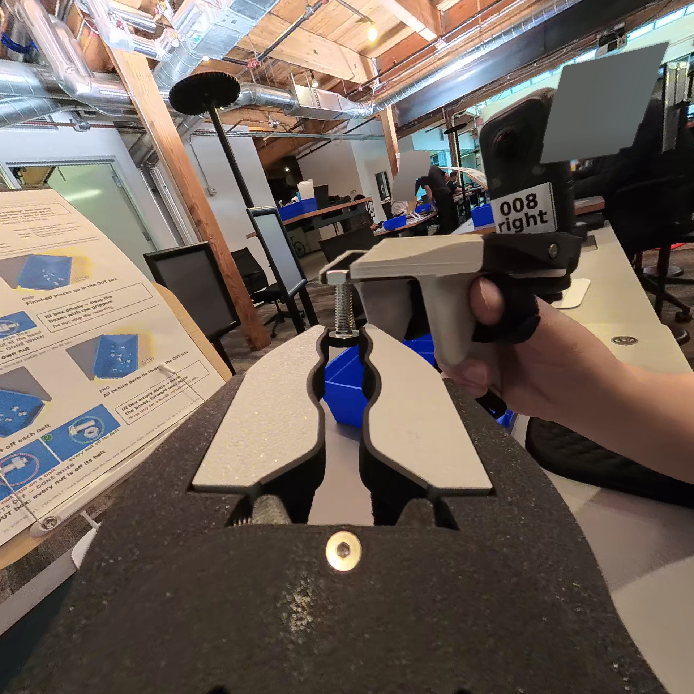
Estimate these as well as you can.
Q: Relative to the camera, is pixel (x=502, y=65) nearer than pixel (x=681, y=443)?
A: nope
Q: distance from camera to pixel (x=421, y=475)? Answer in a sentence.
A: The camera depth at pixel (x=421, y=475) is 66 mm.
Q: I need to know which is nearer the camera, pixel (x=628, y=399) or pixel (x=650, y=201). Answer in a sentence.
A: Out of pixel (x=628, y=399) and pixel (x=650, y=201), closest to the camera is pixel (x=628, y=399).
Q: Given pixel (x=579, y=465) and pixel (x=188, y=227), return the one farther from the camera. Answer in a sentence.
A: In this photo, of pixel (x=579, y=465) and pixel (x=188, y=227), the more distant one is pixel (x=188, y=227).
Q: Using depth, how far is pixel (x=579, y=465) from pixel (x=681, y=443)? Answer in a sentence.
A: The distance of pixel (x=579, y=465) from pixel (x=681, y=443) is about 148 mm.
